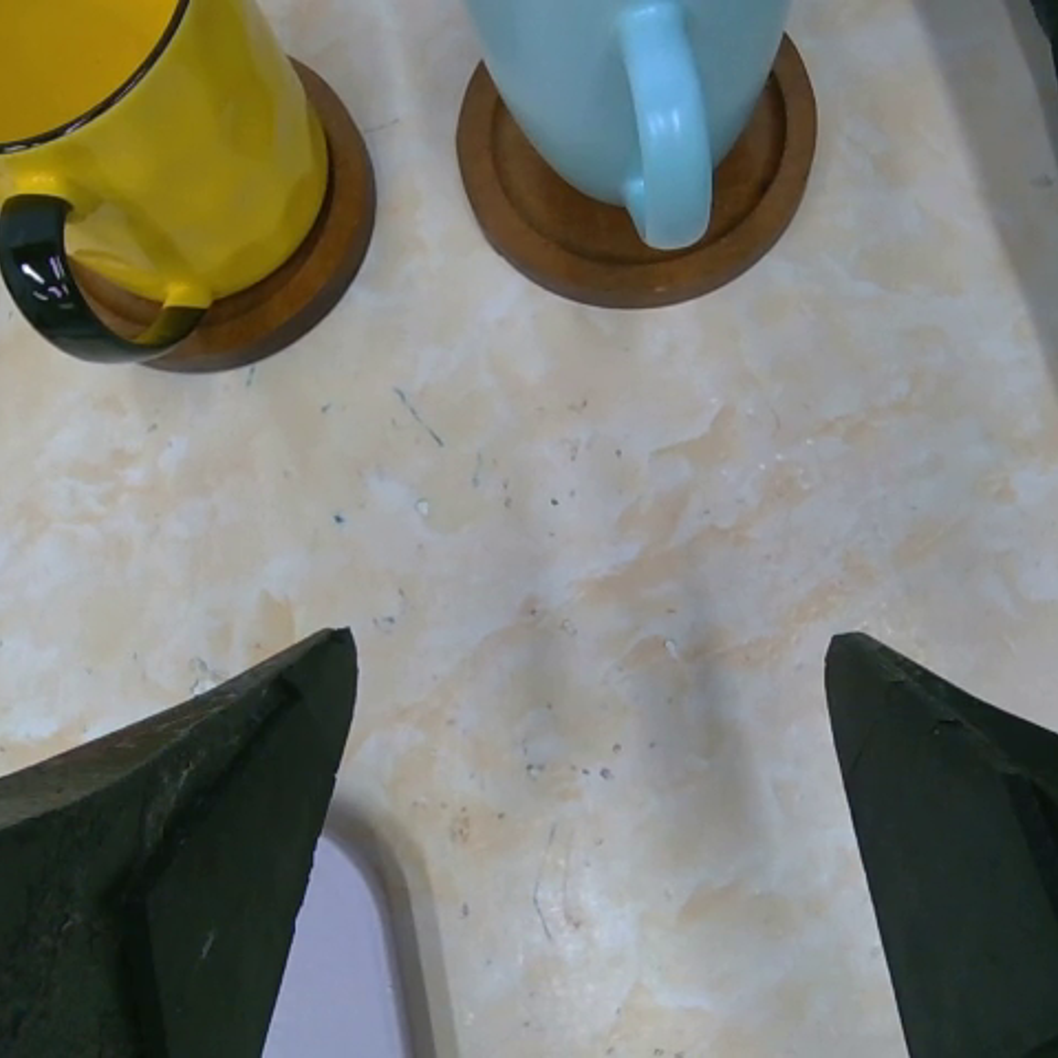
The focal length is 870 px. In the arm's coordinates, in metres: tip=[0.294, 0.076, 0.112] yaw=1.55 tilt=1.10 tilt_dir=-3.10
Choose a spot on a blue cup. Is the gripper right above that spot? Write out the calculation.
Blue cup: pixel (560, 60)
Spot straight below the gripper: (633, 682)
Offset right in the picture ≈ -0.008 m
Offset up in the picture ≈ 0.123 m
Picture right, in the arm's axes = (cos(yaw), sin(yaw)) = (cos(1.55), sin(1.55)) = (0.021, 1.000)
Picture up, in the arm's axes = (-sin(yaw), cos(yaw)) = (-1.000, 0.021)
Move = offset right × picture right + offset up × picture up = -0.008 × (0.021, 1.000) + 0.123 × (-1.000, 0.021) = (-0.123, -0.005) m
Goal = tip + move = (0.294, 0.076) + (-0.123, -0.005) = (0.171, 0.071) m
Length of the move = √((-0.123)² + (-0.005)²) = 0.123 m
Lined up (within 0.02 m)? 0.123 ≥ 0.02, so no
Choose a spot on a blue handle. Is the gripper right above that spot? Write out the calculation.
Blue handle: pixel (668, 199)
Spot straight below the gripper: (633, 682)
Offset right in the picture ≈ 0.014 m
Offset up in the picture ≈ 0.086 m
Picture right, in the arm's axes = (cos(yaw), sin(yaw)) = (cos(1.55), sin(1.55)) = (0.021, 1.000)
Picture up, in the arm's axes = (-sin(yaw), cos(yaw)) = (-1.000, 0.021)
Move = offset right × picture right + offset up × picture up = 0.014 × (0.021, 1.000) + 0.086 × (-1.000, 0.021) = (-0.086, 0.016) m
Goal = tip + move = (0.294, 0.076) + (-0.086, 0.016) = (0.208, 0.092) m
Length of the move = √((-0.086)² + 0.016²) = 0.087 m
Lined up (within 0.02 m)? 0.087 ≥ 0.02, so no
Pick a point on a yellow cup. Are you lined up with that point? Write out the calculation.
Yellow cup: pixel (139, 137)
Spot straight below the gripper: (633, 682)
Offset right in the picture ≈ -0.102 m
Offset up in the picture ≈ 0.114 m
Picture right, in the arm's axes = (cos(yaw), sin(yaw)) = (cos(1.55), sin(1.55)) = (0.021, 1.000)
Picture up, in the arm's axes = (-sin(yaw), cos(yaw)) = (-1.000, 0.021)
Move = offset right × picture right + offset up × picture up = -0.102 × (0.021, 1.000) + 0.114 × (-1.000, 0.021) = (-0.116, -0.100) m
Goal = tip + move = (0.294, 0.076) + (-0.116, -0.100) = (0.178, -0.024) m
Length of the move = √((-0.116)² + (-0.100)²) = 0.153 m
Lined up (within 0.02 m)? 0.153 ≥ 0.02, so no
